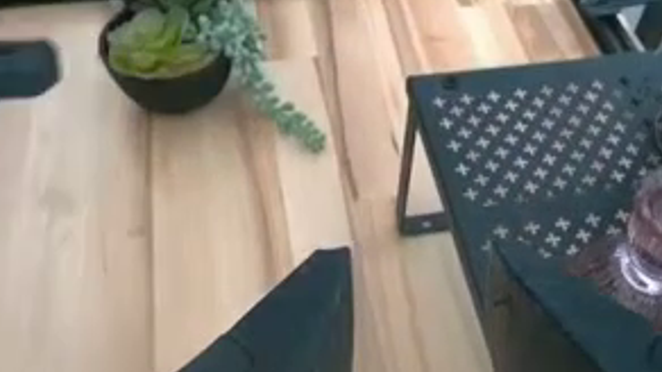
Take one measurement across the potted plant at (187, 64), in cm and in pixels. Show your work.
Actual span: about 11.0 cm
Opposite edges: (128, 95), (259, 27)
Apparent span = sqrt((259 - 128)^2 + (95 - 27)^2) = 148 px
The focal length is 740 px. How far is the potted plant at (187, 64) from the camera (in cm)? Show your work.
Distance = focal length * actual span / apparent span = 740 * 11.0 / 148 = 55.0 cm
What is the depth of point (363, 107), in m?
0.60
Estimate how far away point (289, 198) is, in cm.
53.6
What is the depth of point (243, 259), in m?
0.50
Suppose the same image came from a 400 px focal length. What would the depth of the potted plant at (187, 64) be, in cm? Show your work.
Distance = focal length * actual span / apparent span = 400 * 11.0 / 148 = 29.7 cm
